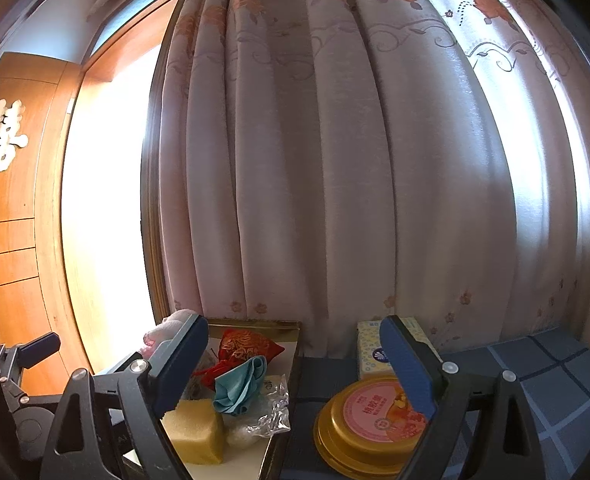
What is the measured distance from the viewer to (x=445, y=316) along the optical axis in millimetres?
275

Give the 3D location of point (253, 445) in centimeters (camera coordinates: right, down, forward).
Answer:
(-3.4, 17.1, 13.9)

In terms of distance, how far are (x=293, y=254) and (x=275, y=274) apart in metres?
0.037

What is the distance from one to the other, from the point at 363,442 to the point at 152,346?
22.2cm

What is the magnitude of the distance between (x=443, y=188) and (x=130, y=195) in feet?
2.020

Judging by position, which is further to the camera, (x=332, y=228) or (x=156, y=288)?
(x=156, y=288)

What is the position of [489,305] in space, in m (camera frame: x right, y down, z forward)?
(0.283, 0.089, 0.245)

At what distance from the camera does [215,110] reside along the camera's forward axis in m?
0.304

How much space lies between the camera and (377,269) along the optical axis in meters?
0.298

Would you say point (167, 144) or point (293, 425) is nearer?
point (293, 425)

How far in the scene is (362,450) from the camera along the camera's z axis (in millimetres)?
103

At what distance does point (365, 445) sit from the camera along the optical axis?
0.106m

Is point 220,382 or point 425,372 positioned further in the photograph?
point 220,382

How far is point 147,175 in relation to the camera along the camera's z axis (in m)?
0.410

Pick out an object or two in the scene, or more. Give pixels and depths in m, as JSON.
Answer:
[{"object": "red pouch", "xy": [246, 345], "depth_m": 0.242}]

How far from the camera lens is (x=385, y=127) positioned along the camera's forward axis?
0.892 feet

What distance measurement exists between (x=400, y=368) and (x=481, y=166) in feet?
0.937

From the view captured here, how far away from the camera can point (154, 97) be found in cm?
40.1
